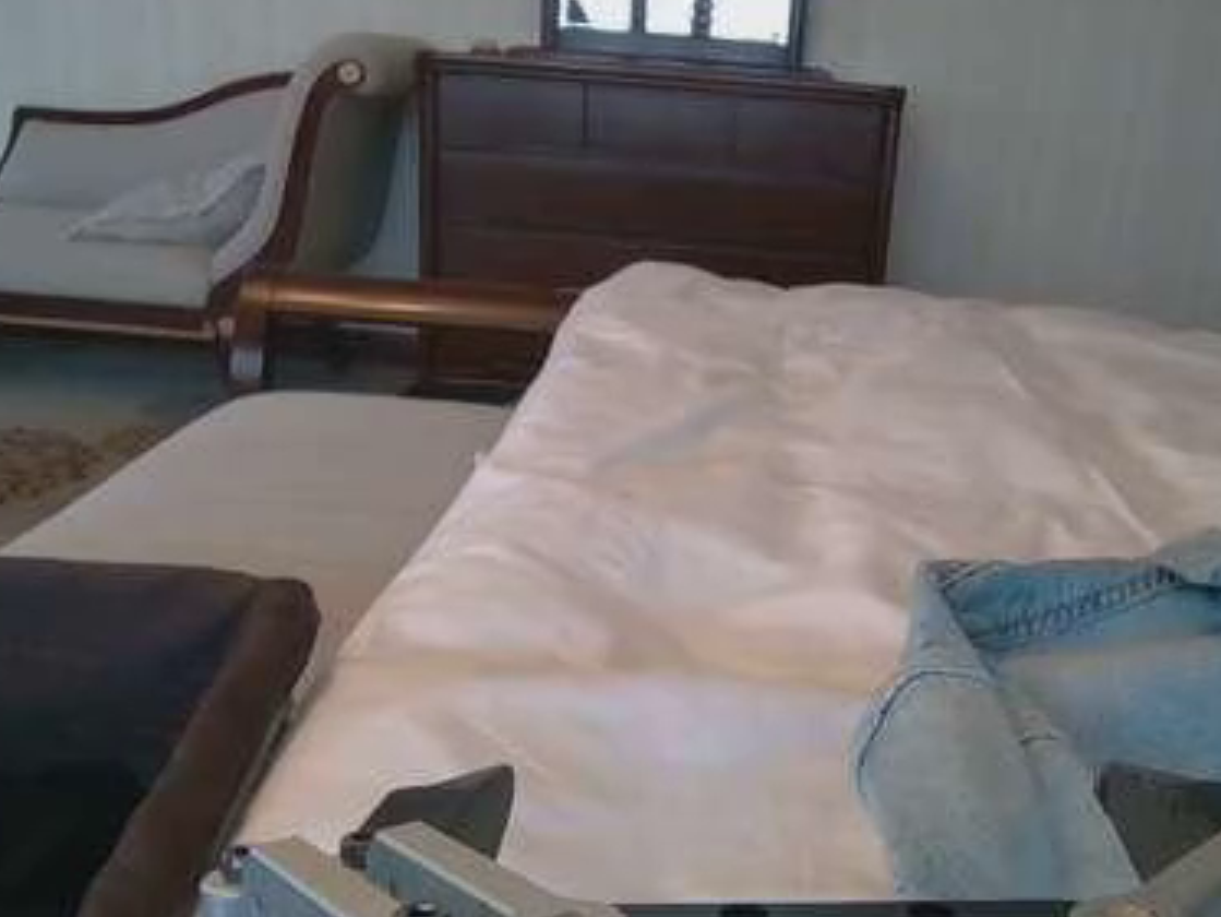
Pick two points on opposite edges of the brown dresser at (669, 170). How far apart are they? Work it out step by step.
Actual size ≈ 114.2 cm
Opposite edges: (423, 170), (892, 170)
Size in the image = 892 - 423 = 469 px
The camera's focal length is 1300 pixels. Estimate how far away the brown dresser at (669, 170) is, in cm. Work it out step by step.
Depth = focal length · actual size / size in the image = 1300 · 114.2 / 469 = 316.5 cm
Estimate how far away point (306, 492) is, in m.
1.34
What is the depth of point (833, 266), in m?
3.24
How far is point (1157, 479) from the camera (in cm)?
101.8
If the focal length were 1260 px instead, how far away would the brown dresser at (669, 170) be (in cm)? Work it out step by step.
Depth = focal length · actual size / size in the image = 1260 · 114.2 / 469 = 306.8 cm
